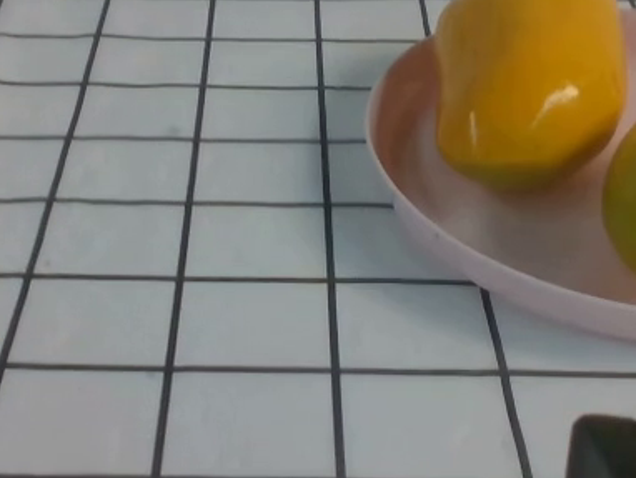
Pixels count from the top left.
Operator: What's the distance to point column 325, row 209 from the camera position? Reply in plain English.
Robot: The depth is 34 cm.
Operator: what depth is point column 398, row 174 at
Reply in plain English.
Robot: Approximately 34 cm.
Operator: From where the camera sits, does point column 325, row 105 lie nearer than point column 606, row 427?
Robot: No
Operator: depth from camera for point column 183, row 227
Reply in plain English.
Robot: Around 33 cm.
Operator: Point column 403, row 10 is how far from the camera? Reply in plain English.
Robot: 46 cm.
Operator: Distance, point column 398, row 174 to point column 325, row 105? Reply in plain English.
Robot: It comes to 6 cm.
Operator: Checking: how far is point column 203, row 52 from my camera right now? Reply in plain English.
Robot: I'd say 42 cm.
